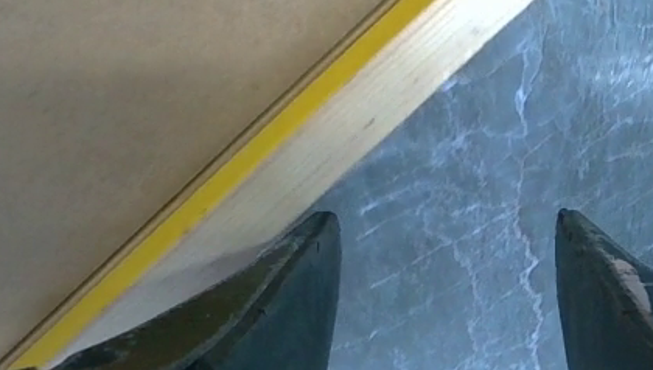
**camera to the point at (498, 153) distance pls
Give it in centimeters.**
Depth: 16.3cm.

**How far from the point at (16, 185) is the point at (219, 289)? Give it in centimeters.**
Roughly 4.1cm in a straight line.

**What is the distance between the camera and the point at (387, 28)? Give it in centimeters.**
The depth is 11.9cm.

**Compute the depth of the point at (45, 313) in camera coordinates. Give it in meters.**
Maybe 0.138m.

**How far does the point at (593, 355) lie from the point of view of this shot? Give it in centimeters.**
Maybe 10.3cm.

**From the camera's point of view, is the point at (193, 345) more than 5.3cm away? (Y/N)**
Y

